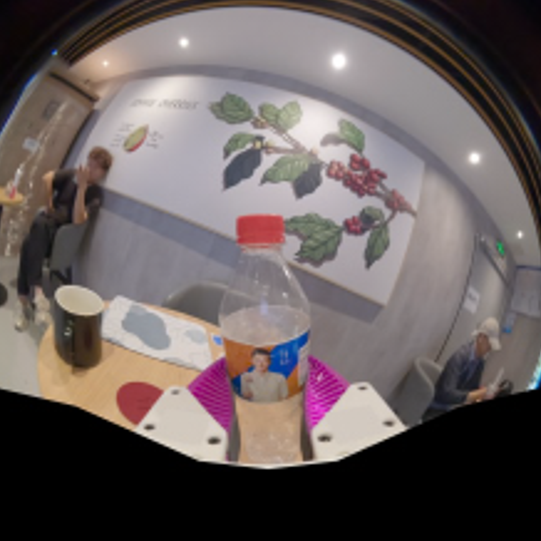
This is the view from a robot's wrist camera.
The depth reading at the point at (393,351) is 1.40 m.
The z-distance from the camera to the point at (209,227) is 1.29 m.
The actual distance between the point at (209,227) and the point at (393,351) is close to 1.61 m.
